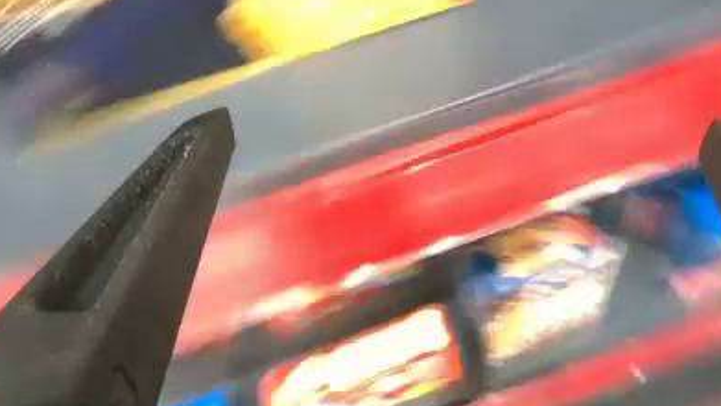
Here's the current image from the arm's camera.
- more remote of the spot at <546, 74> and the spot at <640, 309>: The spot at <640, 309>.
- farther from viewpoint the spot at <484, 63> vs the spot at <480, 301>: The spot at <480, 301>.
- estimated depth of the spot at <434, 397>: 51 cm.
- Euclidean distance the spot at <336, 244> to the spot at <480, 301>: 24 cm.
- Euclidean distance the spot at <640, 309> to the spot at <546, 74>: 39 cm.
